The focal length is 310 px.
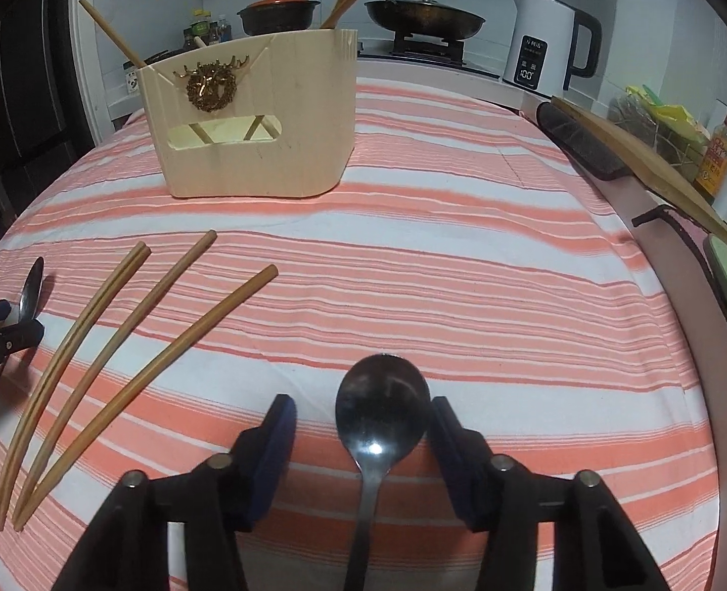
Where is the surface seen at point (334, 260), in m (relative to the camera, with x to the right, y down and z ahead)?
(-0.016, -0.020, 0.176)

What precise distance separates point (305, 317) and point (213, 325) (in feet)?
0.156

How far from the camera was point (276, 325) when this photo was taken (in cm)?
14.6

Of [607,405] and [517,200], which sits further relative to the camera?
[517,200]

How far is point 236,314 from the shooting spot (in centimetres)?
14.9

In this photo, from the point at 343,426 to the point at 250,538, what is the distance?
0.058 meters

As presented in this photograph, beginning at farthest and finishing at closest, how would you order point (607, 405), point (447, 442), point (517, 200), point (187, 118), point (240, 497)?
point (517, 200)
point (187, 118)
point (607, 405)
point (447, 442)
point (240, 497)

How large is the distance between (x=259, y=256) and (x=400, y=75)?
530 millimetres

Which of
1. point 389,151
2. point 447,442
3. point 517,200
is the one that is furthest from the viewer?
point 389,151

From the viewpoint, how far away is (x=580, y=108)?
34.2 centimetres

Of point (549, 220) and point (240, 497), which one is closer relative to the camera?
point (240, 497)

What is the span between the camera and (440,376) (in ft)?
0.430

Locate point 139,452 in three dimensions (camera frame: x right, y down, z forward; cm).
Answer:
(-9.9, 6.7, 9.7)

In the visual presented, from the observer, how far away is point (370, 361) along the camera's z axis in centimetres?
11.0

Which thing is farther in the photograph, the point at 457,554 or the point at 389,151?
the point at 389,151

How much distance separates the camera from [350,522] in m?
0.090

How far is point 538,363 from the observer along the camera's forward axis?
0.135 m

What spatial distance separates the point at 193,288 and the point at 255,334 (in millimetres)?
53

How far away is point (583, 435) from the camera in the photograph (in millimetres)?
109

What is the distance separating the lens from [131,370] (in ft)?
0.401

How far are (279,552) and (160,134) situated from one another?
273 mm

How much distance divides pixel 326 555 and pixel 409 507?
0.036m

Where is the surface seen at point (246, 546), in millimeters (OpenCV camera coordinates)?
(-43, 91, 80)
